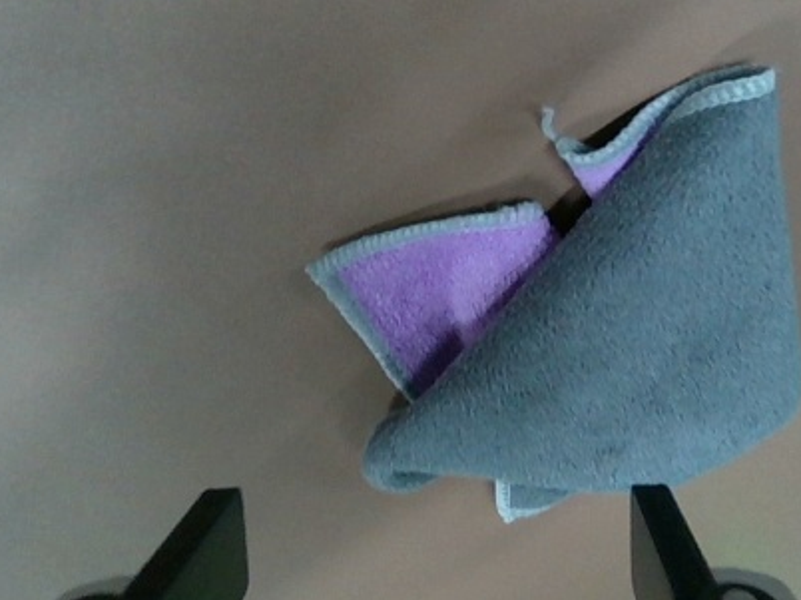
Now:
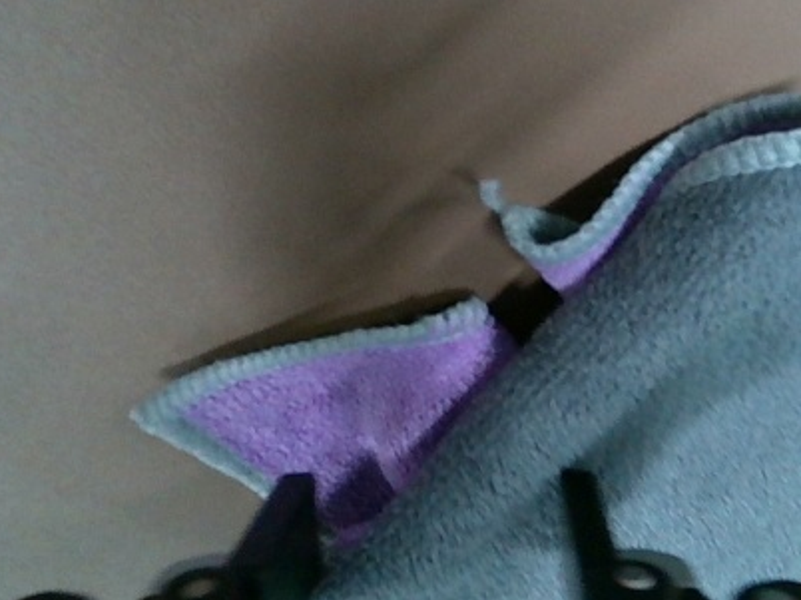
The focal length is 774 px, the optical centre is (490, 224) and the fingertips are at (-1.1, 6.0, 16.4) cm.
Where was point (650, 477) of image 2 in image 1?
[656, 341]
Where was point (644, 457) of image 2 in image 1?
[652, 324]
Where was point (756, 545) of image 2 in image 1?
[732, 401]
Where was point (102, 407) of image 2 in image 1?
[287, 266]
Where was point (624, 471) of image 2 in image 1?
[638, 334]
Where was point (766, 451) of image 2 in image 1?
[739, 328]
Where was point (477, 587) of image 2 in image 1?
[531, 412]
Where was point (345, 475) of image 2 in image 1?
[435, 345]
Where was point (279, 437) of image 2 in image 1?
[395, 305]
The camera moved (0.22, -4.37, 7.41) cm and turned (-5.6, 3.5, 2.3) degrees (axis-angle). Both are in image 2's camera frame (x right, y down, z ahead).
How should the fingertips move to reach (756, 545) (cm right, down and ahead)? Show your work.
Same point in image 1: (732, 401)
Lens distortion: small
Corrected for the turn = (732, 401) rotated by (5.6, -3.5, -2.3) degrees = (683, 312)
Shift in y = 312 − 545 = -233 px
Pixels from centre = 312 − 224 = 88 px
Depth = (focal length × move down − pixels from centre × move ahead) / shift = (774 × (-4.37) − 88 × 7.41) / (-233) = (-3382.38 − 652.08) / (-233) = -4034.46 / (-233) = 17.3 cm
Right of the camera = (x − centre x) × depth / focal length = (756 − 490) × 17.3 / 774 = 5.9 cm
Down from the camera = (y − centre y) × depth / focal length = (545 − 224) × 17.3 / 774 = 7.2 cm
Offset = (right, down, depth) − fingertips = (5.9, 7.2, 17.3) − (-1.1, 6.0, 16.4) = (7.0, 1.2, 0.9) cm
Between the fingers? no
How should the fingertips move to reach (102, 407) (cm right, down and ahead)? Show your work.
Same point in image 1: (287, 266)
Lens distortion: small
Corrected for the turn = (287, 266) rotated by (5.6, -3.5, -2.3) degrees = (236, 200)
Shift in y = 200 − 407 = -207 px
Pixels from centre = 200 − 224 = -24 px
Depth = (focal length × move down − pixels from centre × move ahead) / shift = (774 × (-4.37) − (-24) × 7.41) / (-207) = (-3382.38 − (-177.84)) / (-207) = -3204.54 / (-207) = 15.5 cm
Right of the camera = (x − centre x) × depth / focal length = (102 − 490) × 15.5 / 774 = -7.8 cm
Down from the camera = (y − centre y) × depth / focal length = (407 − 224) × 15.5 / 774 = 3.7 cm
Offset = (right, down, depth) − fingertips = (-7.8, 3.7, 15.5) − (-1.1, 6.0, 16.4) = (-6.7, -2.3, -0.9) cm
Between the fingers? no
